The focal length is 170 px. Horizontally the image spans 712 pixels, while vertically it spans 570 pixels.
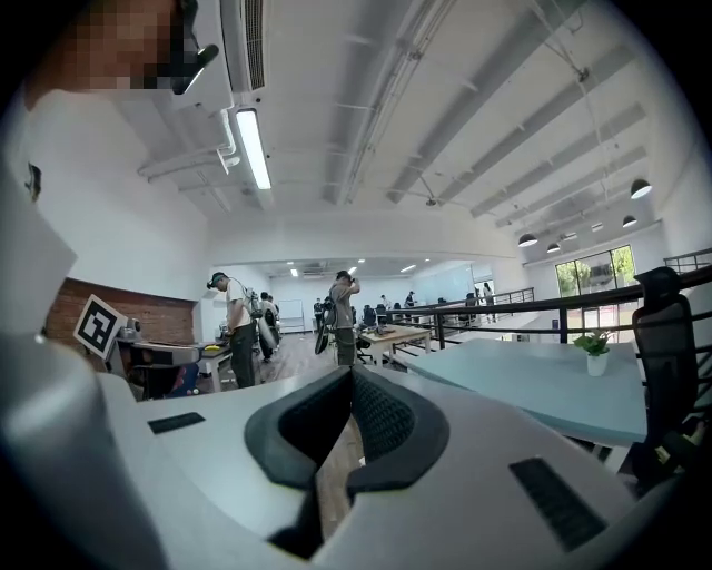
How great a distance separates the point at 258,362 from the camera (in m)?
3.423

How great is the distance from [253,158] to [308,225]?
184.6 centimetres

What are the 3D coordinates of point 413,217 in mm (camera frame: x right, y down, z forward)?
(1522, -1688, 4053)

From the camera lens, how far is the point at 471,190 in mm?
3600

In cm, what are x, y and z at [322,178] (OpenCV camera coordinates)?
(-60.5, -195.7, 283.5)

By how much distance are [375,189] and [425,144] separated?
1.438 metres

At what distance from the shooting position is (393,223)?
12.632 ft

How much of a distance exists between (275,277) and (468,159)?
21.421ft

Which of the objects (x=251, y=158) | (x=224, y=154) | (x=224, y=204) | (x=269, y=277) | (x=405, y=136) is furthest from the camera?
(x=269, y=277)

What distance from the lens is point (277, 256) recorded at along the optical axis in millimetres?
3064

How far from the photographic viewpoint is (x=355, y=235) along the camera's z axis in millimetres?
3539

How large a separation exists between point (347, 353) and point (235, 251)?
2.831 metres

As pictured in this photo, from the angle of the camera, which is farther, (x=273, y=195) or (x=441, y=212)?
(x=441, y=212)

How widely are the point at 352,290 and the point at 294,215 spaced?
2.168 m

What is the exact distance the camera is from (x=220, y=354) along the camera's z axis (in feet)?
4.789

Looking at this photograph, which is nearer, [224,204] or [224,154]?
[224,154]

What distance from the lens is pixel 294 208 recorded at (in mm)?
3319

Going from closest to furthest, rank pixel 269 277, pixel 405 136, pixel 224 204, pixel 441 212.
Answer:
pixel 405 136
pixel 224 204
pixel 441 212
pixel 269 277

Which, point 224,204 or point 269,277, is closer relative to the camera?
point 224,204

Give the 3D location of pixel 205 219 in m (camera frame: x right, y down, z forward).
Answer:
(-3.061, -1.297, 2.664)

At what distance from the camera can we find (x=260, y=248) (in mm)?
3008

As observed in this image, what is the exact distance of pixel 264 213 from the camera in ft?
10.314

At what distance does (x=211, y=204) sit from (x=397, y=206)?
412.0cm
